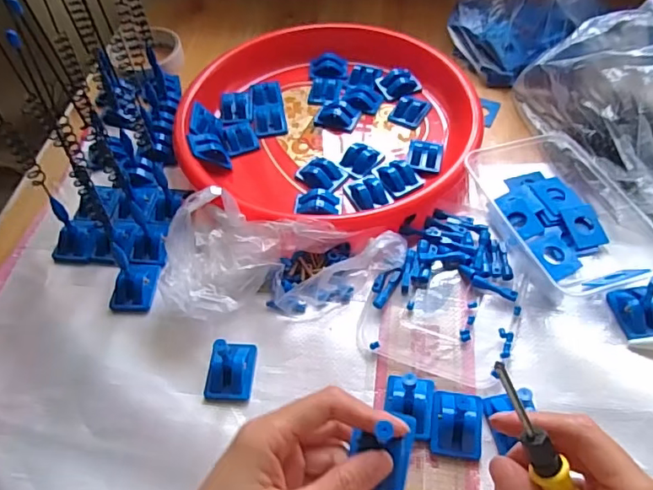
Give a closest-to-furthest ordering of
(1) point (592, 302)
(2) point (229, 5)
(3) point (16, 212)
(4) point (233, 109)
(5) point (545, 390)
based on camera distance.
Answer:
(5) point (545, 390), (1) point (592, 302), (3) point (16, 212), (4) point (233, 109), (2) point (229, 5)

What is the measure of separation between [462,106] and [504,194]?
0.110 meters

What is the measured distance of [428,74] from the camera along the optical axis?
23.40 inches

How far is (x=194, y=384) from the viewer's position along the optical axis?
403 mm

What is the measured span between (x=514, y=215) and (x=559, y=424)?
252mm

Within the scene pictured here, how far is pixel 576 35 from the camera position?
522mm

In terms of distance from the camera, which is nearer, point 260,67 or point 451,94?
point 451,94

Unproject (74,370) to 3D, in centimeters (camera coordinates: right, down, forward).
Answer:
(-19.5, 9.8, 41.8)

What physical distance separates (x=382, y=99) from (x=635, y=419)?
39.5 cm

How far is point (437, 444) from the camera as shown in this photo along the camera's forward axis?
14.28 inches

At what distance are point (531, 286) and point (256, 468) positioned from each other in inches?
11.39

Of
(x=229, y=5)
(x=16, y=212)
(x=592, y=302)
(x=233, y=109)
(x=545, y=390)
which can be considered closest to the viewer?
(x=545, y=390)

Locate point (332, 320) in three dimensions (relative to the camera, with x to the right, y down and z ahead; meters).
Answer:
(0.006, 0.061, 0.433)

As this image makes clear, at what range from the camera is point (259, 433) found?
10.39 inches

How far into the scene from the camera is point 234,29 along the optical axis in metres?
0.722

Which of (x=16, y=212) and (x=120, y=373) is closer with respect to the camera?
(x=120, y=373)

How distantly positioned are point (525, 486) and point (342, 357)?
18.0cm

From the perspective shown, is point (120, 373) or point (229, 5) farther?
point (229, 5)

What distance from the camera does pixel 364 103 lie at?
585mm

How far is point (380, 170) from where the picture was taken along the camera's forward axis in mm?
524

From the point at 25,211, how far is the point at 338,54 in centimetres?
37.4

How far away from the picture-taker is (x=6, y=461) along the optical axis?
37.1 centimetres

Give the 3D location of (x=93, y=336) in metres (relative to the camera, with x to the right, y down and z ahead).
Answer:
(-0.189, 0.074, 0.436)
